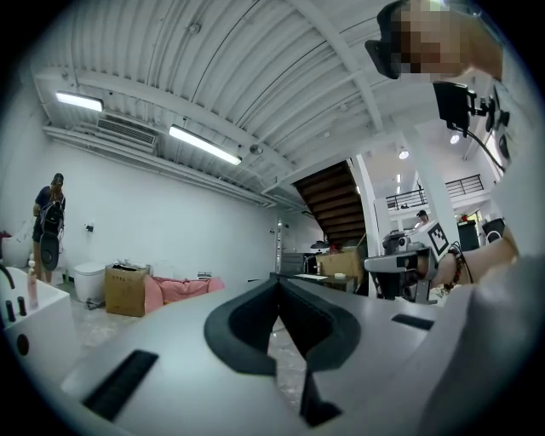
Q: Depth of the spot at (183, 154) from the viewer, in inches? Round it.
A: Around 86 in.
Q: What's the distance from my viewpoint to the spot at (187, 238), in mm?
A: Maybe 2346 mm.
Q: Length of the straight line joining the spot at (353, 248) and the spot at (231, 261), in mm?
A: That's roughly 2671 mm.
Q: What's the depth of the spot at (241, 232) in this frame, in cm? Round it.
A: I'd say 327 cm.
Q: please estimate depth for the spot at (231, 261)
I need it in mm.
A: Around 2886 mm.
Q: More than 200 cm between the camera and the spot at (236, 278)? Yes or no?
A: yes
